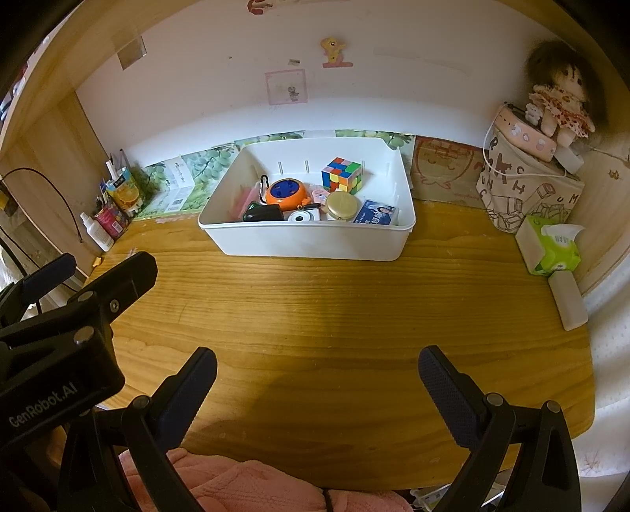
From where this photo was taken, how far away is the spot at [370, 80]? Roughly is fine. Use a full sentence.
The z-distance from the camera to the spot at [370, 80] is 0.30 meters.

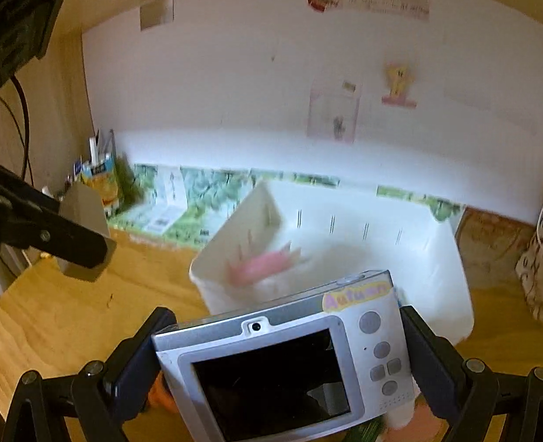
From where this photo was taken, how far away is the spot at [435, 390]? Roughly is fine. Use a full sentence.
The z-distance from the camera to the spot at [435, 390] is 0.06 meters.

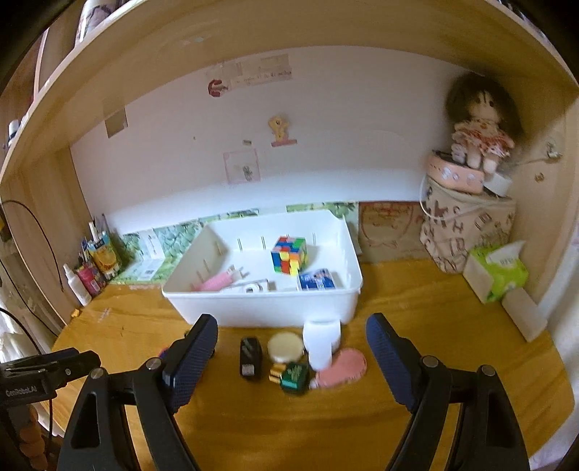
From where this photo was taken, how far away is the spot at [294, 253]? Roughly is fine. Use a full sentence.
The z-distance from the camera to the spot at [294, 253] is 0.41 meters.

